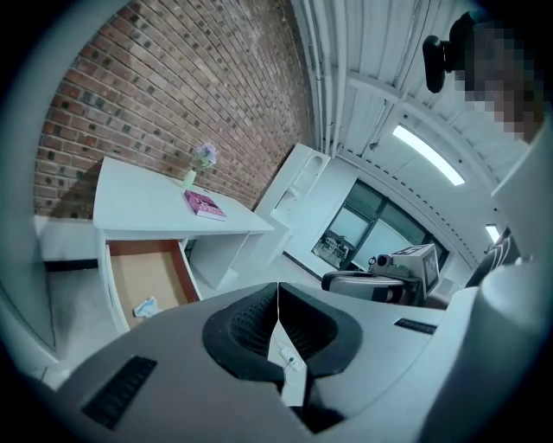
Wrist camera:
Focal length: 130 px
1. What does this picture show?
A fisheye view past a black gripper shows a white desk with an open drawer, a pink book and a vase of flowers in front of a brick wall.
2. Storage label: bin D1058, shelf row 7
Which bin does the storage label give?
The label gives bin D1058.
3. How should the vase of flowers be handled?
Gently, keeping it upright
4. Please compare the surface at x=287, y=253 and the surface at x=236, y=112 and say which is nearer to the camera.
surface at x=236, y=112
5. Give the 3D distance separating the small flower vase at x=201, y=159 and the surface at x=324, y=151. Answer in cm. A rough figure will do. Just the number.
297
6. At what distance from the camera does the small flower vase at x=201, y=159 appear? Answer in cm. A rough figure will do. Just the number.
73
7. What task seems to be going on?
Possibly putting something in or taking something from an open drawer
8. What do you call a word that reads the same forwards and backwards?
It is called a palindrome.
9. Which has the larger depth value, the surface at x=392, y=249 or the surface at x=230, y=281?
surface at x=392, y=249
